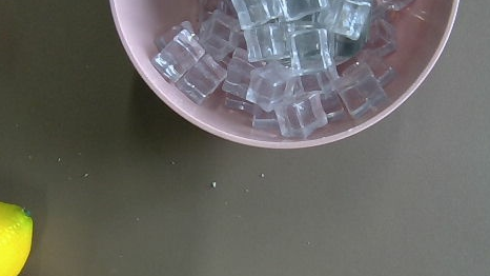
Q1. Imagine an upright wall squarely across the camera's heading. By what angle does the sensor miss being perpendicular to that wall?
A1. 3 deg

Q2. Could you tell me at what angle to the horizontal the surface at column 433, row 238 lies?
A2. 0 deg

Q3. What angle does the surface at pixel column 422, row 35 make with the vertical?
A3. 11 deg

